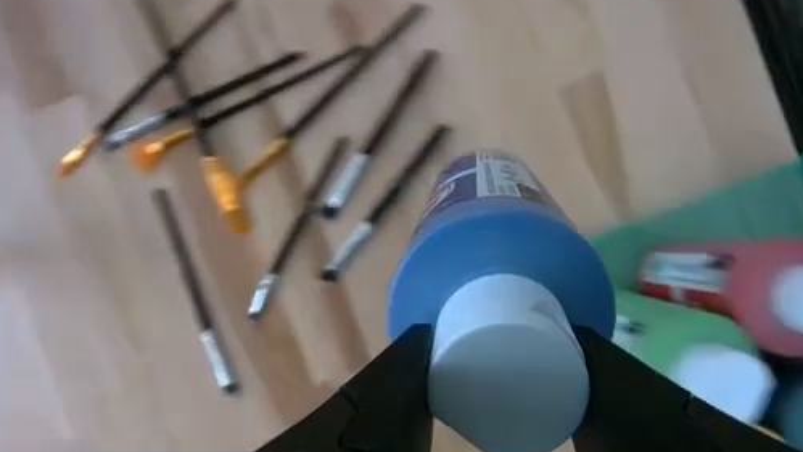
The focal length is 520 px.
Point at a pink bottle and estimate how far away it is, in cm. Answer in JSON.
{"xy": [779, 283], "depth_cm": 20.7}
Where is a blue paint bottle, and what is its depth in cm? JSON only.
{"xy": [501, 280], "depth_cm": 10.2}
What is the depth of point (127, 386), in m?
0.366
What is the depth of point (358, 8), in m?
0.352
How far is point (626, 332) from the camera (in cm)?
25.2
